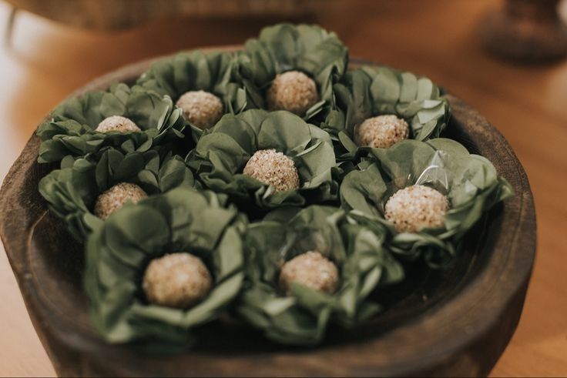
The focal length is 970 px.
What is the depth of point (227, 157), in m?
0.436
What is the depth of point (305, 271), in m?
0.385
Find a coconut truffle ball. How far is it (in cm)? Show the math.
Position in the image: (176, 281)
Endpoints: (142, 283), (212, 279)
Size in pixels = √((212 − 142)² + (283 − 279)²) = 70 px
Physical size ≈ 2.7 cm
Distance from the camera = focal length × physical size / size in pixels = 970 × 2.7 / 70 = 37.4 cm
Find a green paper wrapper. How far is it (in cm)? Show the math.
Position in the image: (433, 173)
Endpoints: (340, 190), (511, 195)
Size in pixels = √((511 − 340)² + (195 − 190)²) = 171 px
Physical size ≈ 7.5 cm
Distance from the camera = focal length × physical size / size in pixels = 970 × 7.5 / 171 = 42.5 cm
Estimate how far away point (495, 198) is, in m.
0.412
